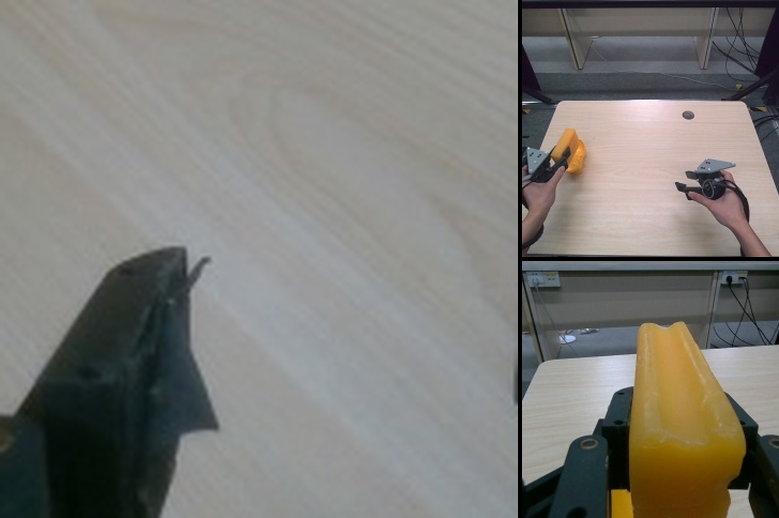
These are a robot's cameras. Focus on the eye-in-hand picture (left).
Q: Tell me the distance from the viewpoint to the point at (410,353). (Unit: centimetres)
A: 19.7 centimetres from the camera.
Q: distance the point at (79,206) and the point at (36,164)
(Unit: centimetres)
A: That's roughly 2.5 centimetres.
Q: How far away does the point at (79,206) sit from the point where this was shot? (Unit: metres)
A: The depth is 0.238 metres.
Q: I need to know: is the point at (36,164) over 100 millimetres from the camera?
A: Yes.
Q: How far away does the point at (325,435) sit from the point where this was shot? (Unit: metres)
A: Somewhere near 0.188 metres.
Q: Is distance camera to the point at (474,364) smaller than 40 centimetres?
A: Yes.
